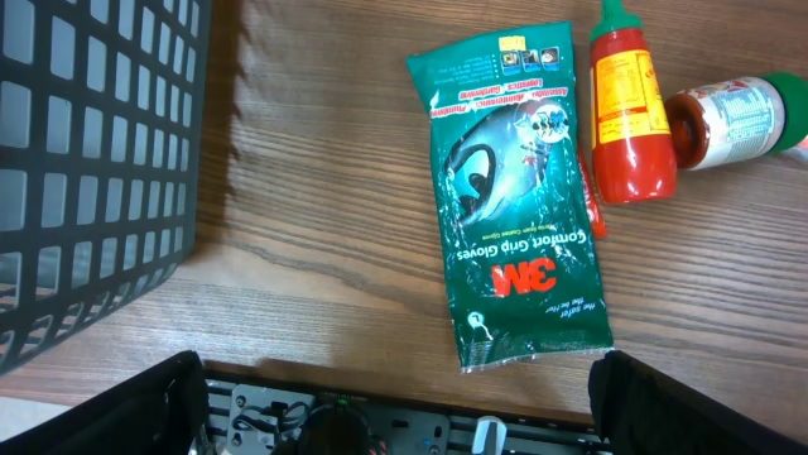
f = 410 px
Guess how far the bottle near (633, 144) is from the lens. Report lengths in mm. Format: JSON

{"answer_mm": 321}

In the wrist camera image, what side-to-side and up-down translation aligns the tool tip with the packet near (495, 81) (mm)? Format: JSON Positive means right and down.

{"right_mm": 75, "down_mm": -32}

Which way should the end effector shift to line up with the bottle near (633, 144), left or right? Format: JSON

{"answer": "right"}

